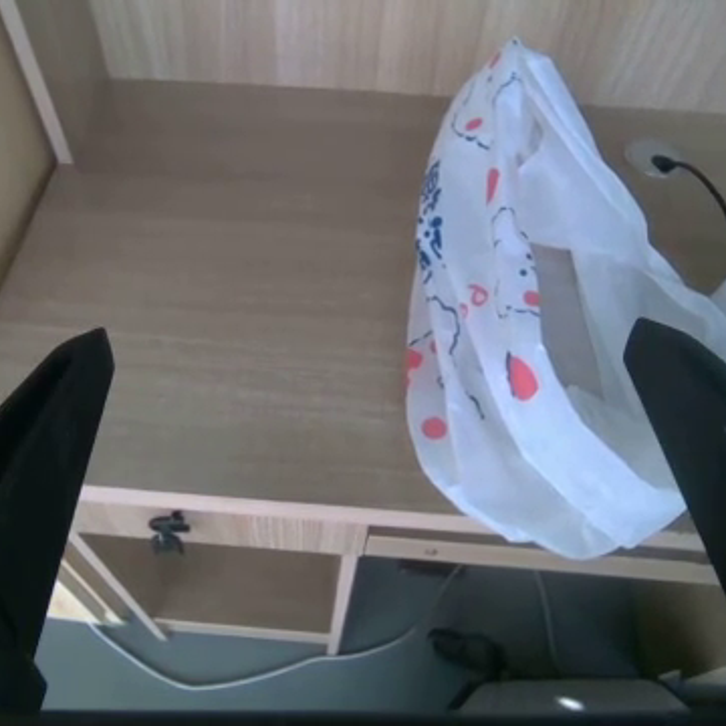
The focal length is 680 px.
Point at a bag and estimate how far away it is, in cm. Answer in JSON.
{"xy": [539, 452], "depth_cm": 38.2}
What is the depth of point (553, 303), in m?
0.53
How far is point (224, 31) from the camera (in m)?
0.64
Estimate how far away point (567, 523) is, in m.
0.39
